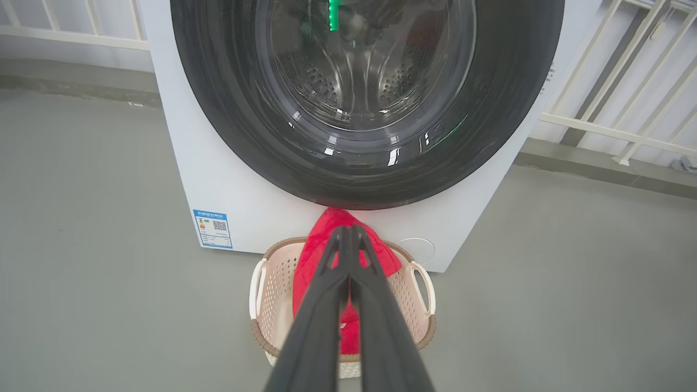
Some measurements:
Determine the distance from the surface at (215, 378) to the white railing near (605, 130).
a: 289.2 cm
b: 188.3 cm
b

Compute the depth of the white railing near (605, 130) in camera coordinates.
a: 81.5 cm
b: 131.4 cm
c: 211.9 cm
b

How far off is the surface at (535, 40) from whoever took this picture?
a: 63.1 cm
b: 30.8 cm
b

Checking: how far is the surface at (414, 253) from the surface at (97, 287)?
a: 64.8 cm
b: 37.9 cm
a

I'm wondering how far the surface at (147, 90) is from the surface at (250, 341).
a: 106.8 cm
b: 173.4 cm
c: 65.7 cm
d: 40.5 cm
a

How far is the surface at (97, 287) from where the picture was taken?
a: 70.8 cm
b: 142.6 cm
c: 100.5 cm
d: 49.9 cm
d

